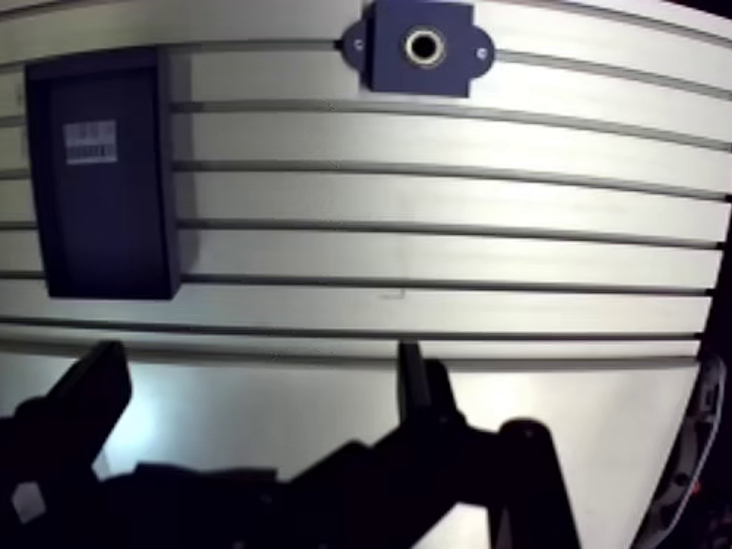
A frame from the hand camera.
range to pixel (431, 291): 49.1 cm
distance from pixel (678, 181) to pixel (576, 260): 12.8 cm
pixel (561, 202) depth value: 46.6 cm
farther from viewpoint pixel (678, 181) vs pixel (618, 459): pixel (618, 459)
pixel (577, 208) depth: 46.7 cm
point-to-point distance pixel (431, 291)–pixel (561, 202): 14.0 cm
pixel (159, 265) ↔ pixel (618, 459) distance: 51.6 cm
